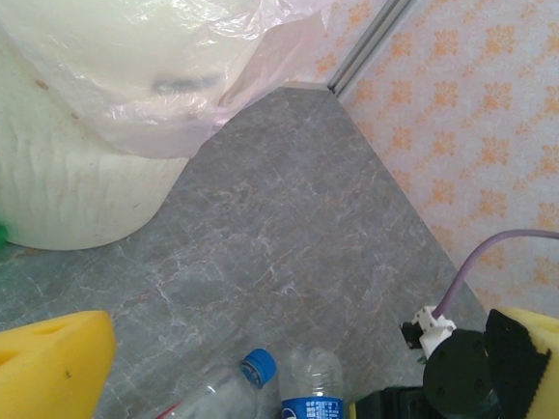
**Horizontal and vertical move so the jaws point at the neighbour bottle at (224, 394)?
Options: 7 centimetres to the right; 25 centimetres down | 7 centimetres to the left; 25 centimetres up | 7 centimetres to the right; 25 centimetres up | 7 centimetres to the left; 25 centimetres down**
7 centimetres to the left; 25 centimetres down

